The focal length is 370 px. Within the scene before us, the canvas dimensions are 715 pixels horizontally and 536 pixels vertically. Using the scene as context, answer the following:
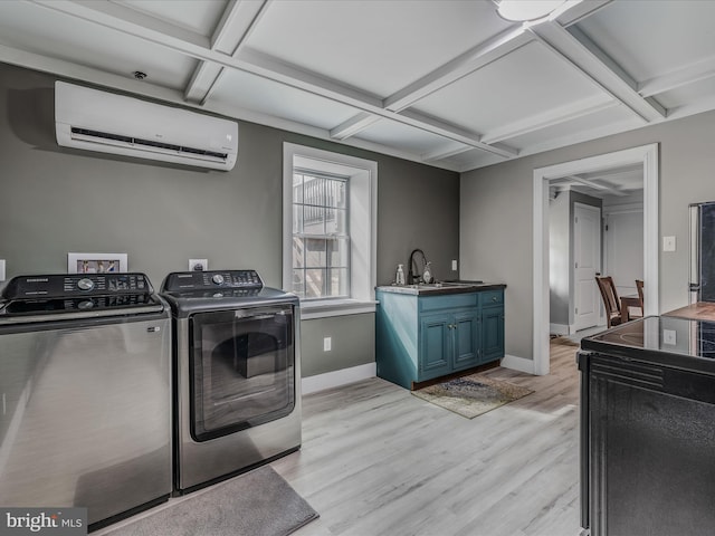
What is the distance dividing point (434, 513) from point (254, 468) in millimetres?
1015

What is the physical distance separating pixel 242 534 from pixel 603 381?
156 cm

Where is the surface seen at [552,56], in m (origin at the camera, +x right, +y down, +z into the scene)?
(1.11, -1.21, 2.10)

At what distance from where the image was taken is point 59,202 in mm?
2182

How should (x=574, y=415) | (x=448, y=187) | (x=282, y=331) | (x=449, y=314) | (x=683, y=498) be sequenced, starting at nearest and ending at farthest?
(x=683, y=498)
(x=282, y=331)
(x=574, y=415)
(x=449, y=314)
(x=448, y=187)

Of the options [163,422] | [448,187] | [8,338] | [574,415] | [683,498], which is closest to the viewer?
[683,498]

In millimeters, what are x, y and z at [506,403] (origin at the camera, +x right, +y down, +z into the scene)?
(1222, 1112, 3020)

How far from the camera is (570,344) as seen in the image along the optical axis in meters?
5.14

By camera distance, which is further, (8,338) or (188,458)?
(188,458)

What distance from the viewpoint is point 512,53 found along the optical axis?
2064mm

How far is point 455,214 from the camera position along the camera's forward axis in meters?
4.47

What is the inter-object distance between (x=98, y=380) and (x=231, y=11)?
1740 millimetres

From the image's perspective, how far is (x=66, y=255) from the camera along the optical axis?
219cm

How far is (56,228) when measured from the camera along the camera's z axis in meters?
2.17

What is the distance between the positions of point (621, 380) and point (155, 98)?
293cm

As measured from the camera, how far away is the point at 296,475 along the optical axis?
2.04 m

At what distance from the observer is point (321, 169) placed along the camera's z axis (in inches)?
139

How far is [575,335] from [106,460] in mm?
6108

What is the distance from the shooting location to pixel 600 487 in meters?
1.07

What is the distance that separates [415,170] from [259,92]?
2003 mm

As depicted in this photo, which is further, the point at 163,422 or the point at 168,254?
the point at 168,254

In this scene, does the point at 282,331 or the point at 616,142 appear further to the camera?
the point at 616,142

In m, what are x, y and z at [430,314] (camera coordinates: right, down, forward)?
(0.67, 0.42, 3.38)
